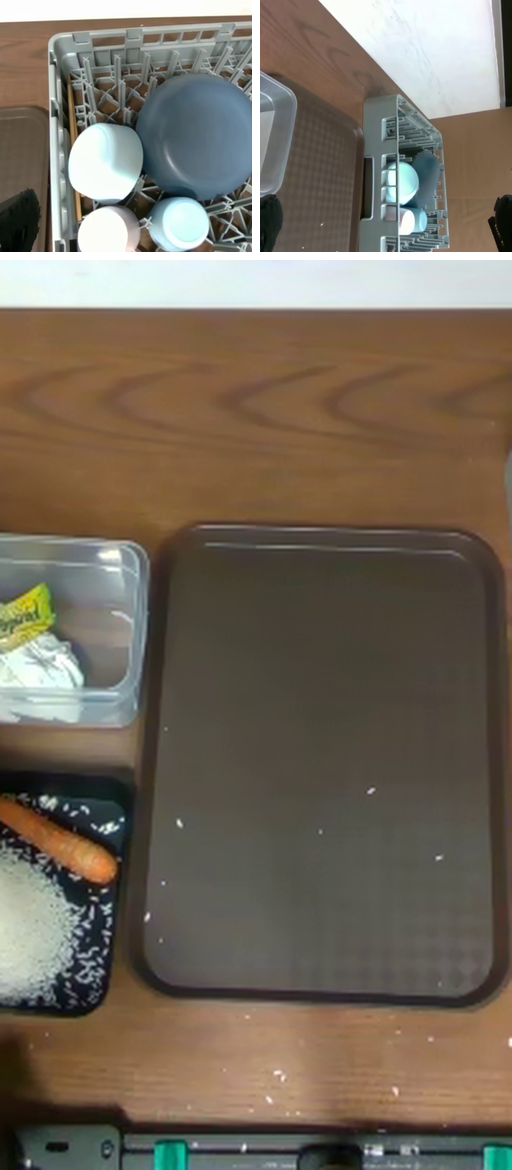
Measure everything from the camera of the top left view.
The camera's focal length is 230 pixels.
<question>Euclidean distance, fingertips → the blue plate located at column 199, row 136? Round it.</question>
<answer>9 in</answer>
